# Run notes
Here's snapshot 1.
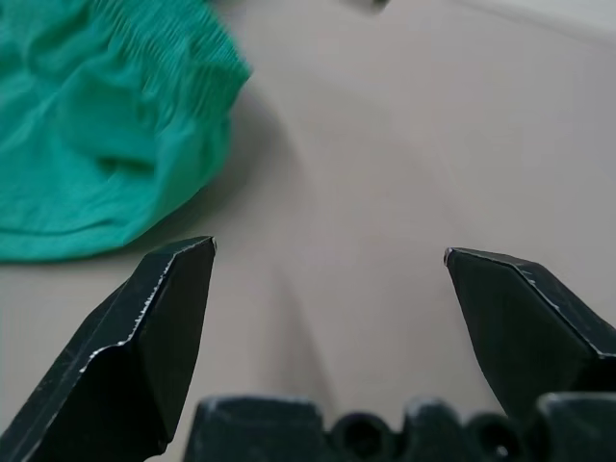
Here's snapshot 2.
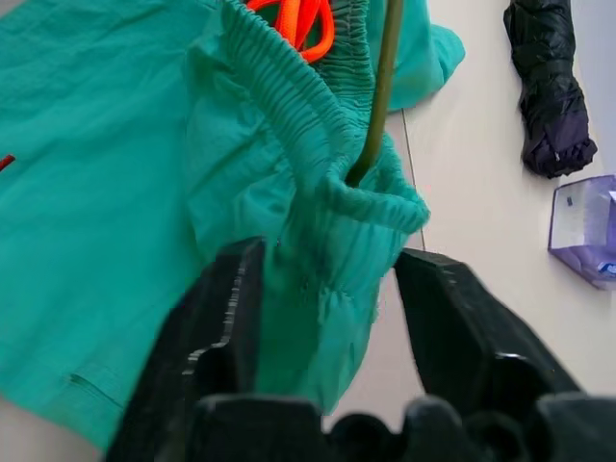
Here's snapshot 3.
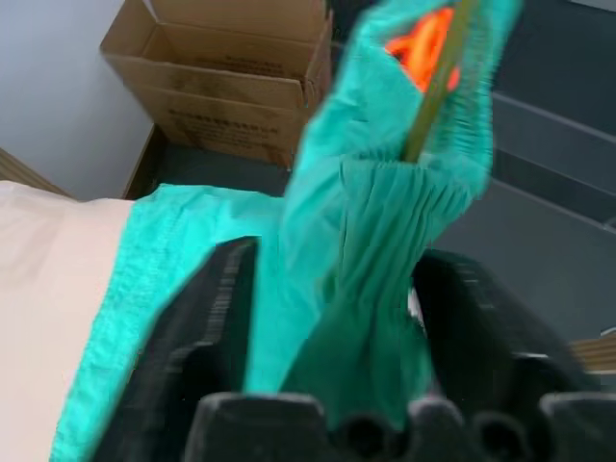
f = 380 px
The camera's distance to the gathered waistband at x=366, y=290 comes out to 82 mm.
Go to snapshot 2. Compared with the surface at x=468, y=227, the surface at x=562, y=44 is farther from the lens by 69 mm.
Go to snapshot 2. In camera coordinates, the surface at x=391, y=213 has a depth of 87 mm.
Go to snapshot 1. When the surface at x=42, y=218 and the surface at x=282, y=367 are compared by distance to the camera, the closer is the surface at x=282, y=367.
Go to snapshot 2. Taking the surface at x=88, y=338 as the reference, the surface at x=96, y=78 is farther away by 30 mm.
